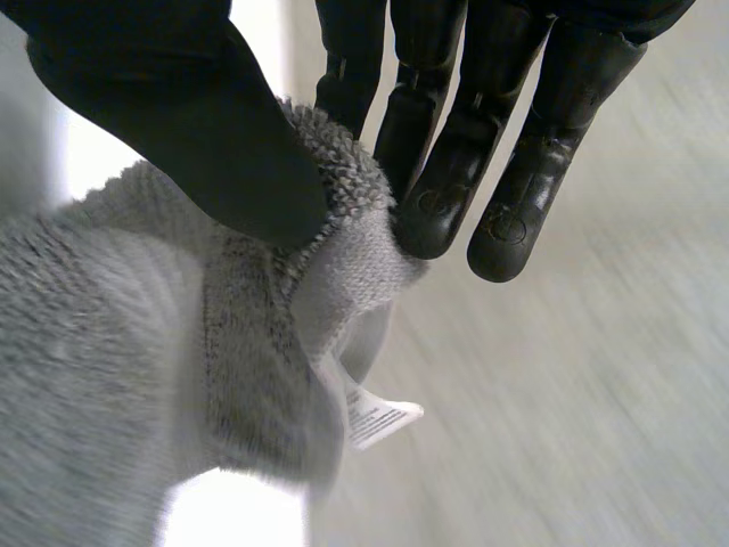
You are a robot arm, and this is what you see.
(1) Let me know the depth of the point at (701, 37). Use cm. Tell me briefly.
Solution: In camera coordinates, the point at (701, 37) has a depth of 53.0 cm.
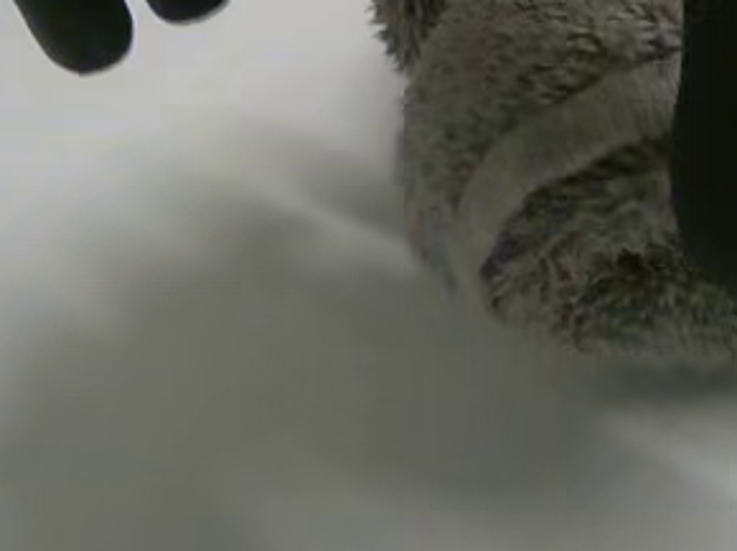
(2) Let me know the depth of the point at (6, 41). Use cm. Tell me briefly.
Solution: In camera coordinates, the point at (6, 41) has a depth of 42.1 cm.
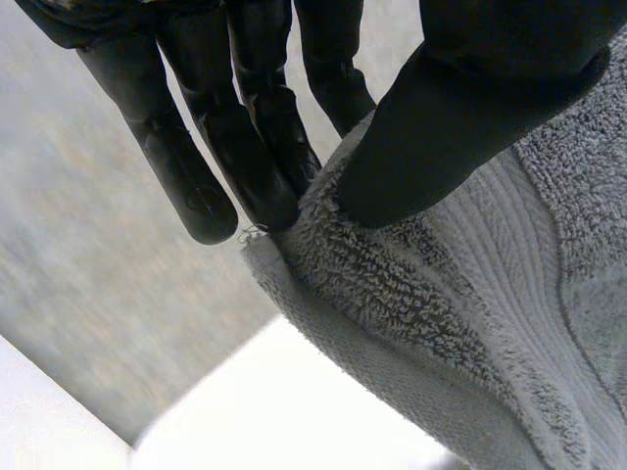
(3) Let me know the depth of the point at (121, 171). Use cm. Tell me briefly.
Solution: In camera coordinates, the point at (121, 171) has a depth of 63.1 cm.
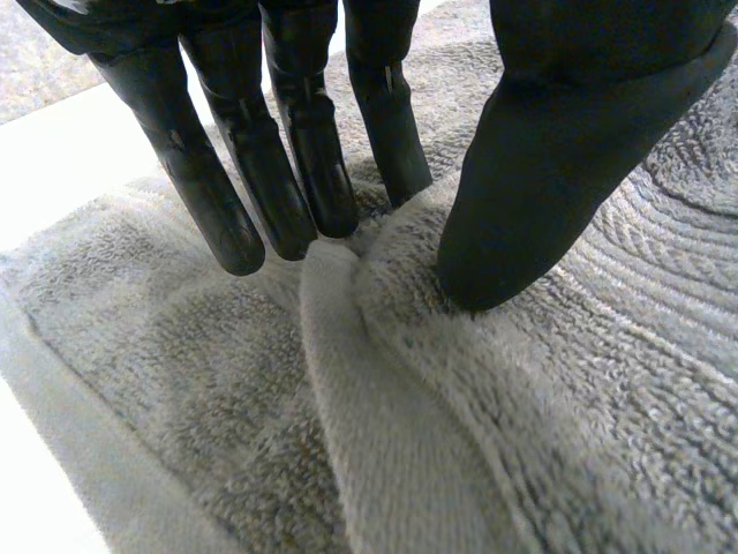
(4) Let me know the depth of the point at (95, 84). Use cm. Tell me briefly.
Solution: In camera coordinates, the point at (95, 84) has a depth of 50.4 cm.
